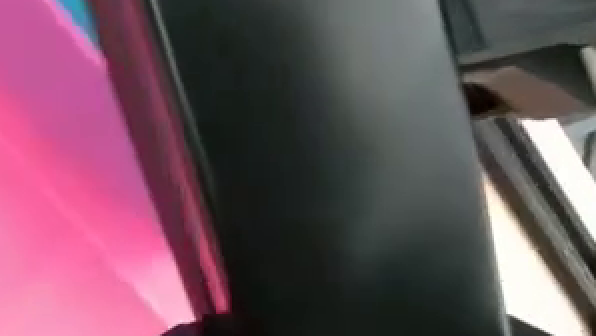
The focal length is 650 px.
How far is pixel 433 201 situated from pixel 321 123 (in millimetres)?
17

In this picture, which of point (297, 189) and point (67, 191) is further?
point (67, 191)

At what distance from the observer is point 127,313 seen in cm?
26.4

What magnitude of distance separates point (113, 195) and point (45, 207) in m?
0.031

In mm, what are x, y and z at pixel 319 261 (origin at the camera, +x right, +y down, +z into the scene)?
(2, 11, 74)

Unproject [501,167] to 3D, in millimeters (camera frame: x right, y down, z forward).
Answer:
(165, 0, 534)

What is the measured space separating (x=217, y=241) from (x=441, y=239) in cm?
2.7

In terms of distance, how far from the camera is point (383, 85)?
0.247 ft

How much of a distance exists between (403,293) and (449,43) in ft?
0.098

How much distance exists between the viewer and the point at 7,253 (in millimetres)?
239

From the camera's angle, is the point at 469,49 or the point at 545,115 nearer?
the point at 469,49

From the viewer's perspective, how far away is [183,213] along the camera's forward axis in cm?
7.8

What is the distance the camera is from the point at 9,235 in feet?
0.791

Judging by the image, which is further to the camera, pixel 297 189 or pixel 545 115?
pixel 545 115

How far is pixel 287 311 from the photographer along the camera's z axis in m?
0.074

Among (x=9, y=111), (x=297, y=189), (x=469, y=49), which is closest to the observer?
(x=297, y=189)

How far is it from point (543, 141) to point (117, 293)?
0.480 m

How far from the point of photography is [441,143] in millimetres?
77

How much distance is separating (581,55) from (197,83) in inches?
3.70

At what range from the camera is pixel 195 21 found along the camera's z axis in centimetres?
7.0

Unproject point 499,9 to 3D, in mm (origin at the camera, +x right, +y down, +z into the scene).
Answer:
(28, -22, 95)

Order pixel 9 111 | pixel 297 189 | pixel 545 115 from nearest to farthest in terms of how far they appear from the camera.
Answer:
pixel 297 189, pixel 545 115, pixel 9 111

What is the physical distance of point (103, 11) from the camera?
0.082 m
